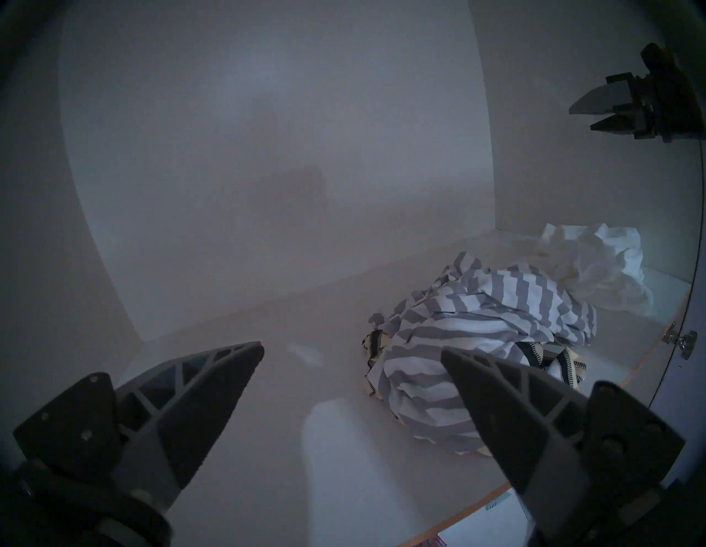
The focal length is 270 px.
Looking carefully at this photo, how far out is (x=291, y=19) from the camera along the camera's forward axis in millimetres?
447

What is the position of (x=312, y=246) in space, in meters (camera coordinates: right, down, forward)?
(-0.084, -0.056, 0.594)

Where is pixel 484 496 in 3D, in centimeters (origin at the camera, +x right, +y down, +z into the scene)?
(10.3, 17.2, 17.3)

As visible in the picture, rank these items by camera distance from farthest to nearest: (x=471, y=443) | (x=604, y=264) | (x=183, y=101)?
(x=183, y=101)
(x=604, y=264)
(x=471, y=443)

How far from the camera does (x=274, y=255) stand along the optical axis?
57.2 centimetres

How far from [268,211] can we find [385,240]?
0.915 ft

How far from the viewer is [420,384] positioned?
22.3 centimetres

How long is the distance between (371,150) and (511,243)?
0.402 meters

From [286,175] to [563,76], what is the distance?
60.8cm

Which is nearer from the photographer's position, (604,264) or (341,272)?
(604,264)

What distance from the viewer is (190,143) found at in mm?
461

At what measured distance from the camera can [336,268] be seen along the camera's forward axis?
2.059ft

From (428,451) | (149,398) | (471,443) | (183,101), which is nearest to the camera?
(149,398)

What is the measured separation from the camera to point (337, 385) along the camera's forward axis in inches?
12.77

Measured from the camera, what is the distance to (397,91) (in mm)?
558

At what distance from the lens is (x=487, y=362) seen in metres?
0.086

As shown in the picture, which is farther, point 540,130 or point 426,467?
point 540,130

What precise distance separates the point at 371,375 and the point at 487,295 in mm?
150

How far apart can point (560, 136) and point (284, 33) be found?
1.984ft

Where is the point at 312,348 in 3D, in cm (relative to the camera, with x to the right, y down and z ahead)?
(-5.9, 11.8, 40.8)

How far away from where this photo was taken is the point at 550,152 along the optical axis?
526 mm

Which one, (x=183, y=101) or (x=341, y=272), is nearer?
(x=183, y=101)

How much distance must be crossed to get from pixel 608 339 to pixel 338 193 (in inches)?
20.73
